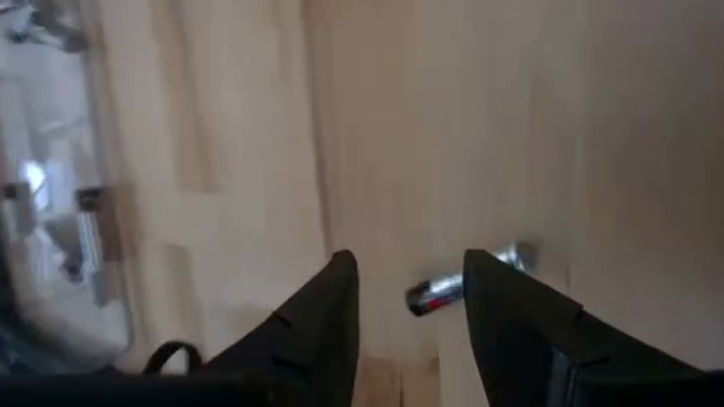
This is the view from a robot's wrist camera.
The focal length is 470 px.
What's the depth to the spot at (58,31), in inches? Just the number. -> 10.2
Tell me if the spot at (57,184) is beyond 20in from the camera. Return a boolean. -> false
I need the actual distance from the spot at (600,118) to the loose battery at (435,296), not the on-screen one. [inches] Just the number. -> 3.0
